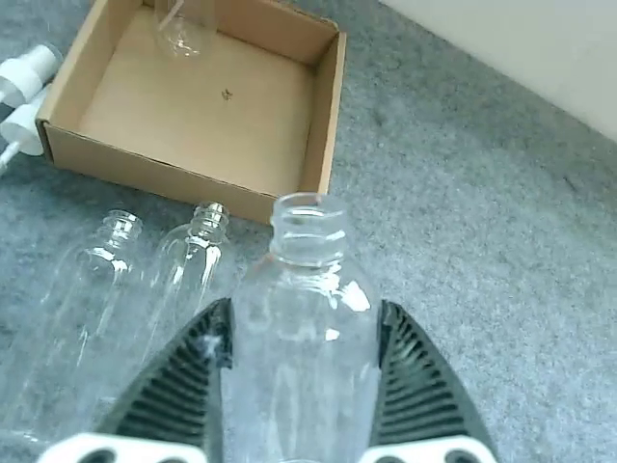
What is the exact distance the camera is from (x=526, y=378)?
30.8 centimetres

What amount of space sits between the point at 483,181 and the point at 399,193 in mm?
89

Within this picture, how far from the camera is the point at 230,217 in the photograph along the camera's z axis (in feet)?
0.902

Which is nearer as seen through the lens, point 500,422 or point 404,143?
point 500,422

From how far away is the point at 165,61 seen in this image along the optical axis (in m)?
0.301

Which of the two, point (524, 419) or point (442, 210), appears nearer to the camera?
point (524, 419)

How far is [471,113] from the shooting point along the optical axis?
1.325ft

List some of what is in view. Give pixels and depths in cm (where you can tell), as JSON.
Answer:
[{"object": "cardboard box", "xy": [327, 117], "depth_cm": 28.9}, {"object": "uncapped clear bottle", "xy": [305, 281]}]

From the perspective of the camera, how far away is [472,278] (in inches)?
12.84

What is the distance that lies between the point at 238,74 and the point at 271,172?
0.270ft

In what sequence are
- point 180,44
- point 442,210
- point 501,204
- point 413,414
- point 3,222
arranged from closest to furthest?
point 413,414 < point 3,222 < point 180,44 < point 442,210 < point 501,204

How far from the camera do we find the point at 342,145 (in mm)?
332

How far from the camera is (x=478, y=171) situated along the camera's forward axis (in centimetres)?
37.6

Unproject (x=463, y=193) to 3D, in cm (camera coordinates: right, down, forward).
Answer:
(11.9, -3.2, 35.9)

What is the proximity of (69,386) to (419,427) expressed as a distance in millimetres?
193

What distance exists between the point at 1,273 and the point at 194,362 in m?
0.179

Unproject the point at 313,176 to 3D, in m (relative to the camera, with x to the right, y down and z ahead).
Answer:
(-0.004, -0.036, 0.277)

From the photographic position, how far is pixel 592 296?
36.5 cm
